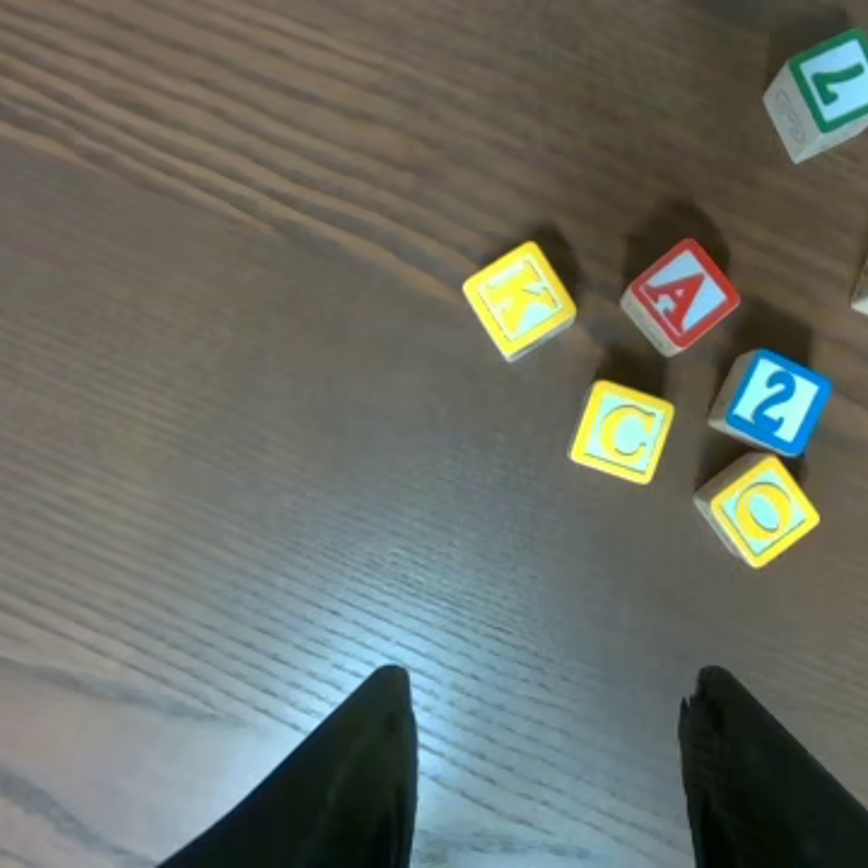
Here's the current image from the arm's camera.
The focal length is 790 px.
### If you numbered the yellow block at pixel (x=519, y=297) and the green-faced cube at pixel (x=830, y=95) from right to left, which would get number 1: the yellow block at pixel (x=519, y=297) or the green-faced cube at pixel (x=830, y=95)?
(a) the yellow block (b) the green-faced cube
(b)

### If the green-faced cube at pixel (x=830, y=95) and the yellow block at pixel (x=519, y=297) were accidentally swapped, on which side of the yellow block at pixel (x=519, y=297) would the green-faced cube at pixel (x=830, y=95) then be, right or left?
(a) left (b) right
(a)

